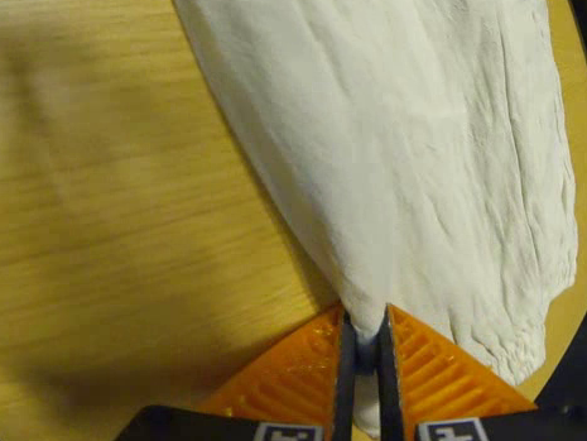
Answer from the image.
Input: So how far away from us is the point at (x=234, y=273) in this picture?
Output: ~12.3 cm
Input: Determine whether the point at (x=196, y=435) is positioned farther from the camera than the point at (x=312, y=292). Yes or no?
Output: no
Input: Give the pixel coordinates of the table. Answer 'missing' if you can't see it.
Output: (x=24, y=120)
